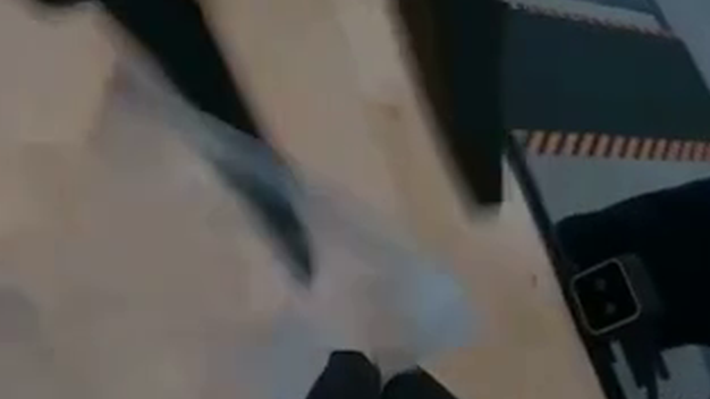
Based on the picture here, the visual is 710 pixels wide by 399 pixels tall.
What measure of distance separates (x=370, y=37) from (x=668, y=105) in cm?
198.4

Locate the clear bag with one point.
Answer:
(395, 320)

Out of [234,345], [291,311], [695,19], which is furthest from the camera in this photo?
[695,19]

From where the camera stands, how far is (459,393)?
44.0 cm

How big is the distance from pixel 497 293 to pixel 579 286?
0.07 metres

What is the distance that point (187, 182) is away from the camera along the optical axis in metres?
0.42

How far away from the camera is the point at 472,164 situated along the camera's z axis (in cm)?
13.0

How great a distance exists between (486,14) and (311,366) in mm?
301

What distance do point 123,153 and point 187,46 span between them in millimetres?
304

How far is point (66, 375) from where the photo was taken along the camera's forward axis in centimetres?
32.8

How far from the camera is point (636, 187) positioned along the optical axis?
6.571 ft

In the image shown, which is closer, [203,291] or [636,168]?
[203,291]

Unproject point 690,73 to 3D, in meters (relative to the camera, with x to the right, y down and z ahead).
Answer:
(1.097, -0.408, 2.497)

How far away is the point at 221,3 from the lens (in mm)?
504

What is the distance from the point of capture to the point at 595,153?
1.98 meters

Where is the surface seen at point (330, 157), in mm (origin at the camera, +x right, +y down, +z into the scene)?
(-17, -27, 484)

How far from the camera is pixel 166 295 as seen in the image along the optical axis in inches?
14.75

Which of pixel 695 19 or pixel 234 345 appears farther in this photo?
pixel 695 19
